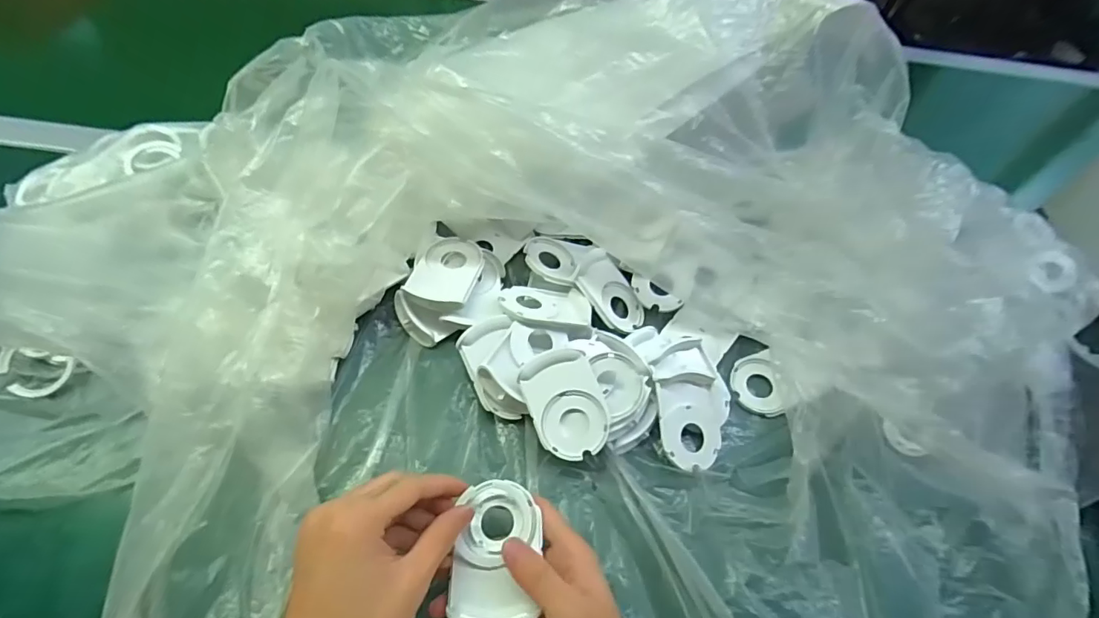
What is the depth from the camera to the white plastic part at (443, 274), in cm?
45.6
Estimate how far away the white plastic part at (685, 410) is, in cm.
42.6
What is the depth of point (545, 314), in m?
0.442
